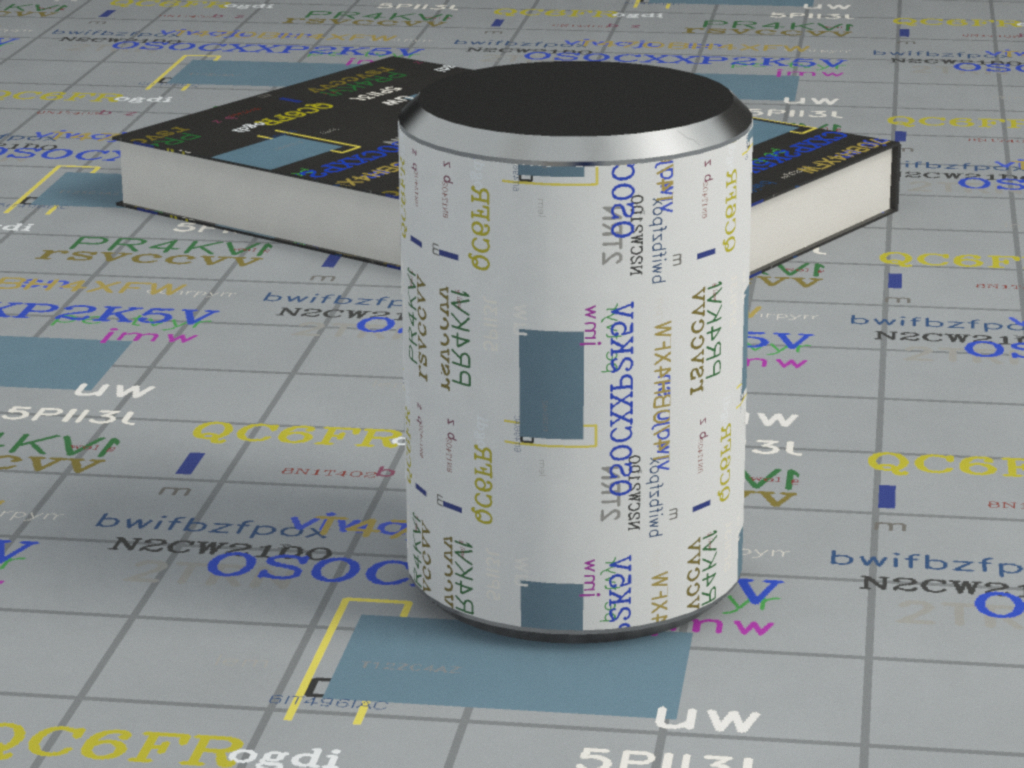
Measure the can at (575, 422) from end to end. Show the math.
True size ≈ 12.7 cm
Edges: (575, 61), (575, 643)
Size in the image = 643 − 61 = 582 px
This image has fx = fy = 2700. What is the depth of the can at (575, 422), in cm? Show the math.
Distance = focal length × true size ÷ size in the image = 2700 × 12.7 ÷ 582 = 58.9 cm
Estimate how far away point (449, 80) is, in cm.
57.7
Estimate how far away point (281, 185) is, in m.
0.839
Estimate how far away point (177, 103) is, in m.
1.016
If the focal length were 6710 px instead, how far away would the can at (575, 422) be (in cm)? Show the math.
Distance = focal length × true size ÷ size in the image = 6710 × 12.7 ÷ 582 = 146.4 cm
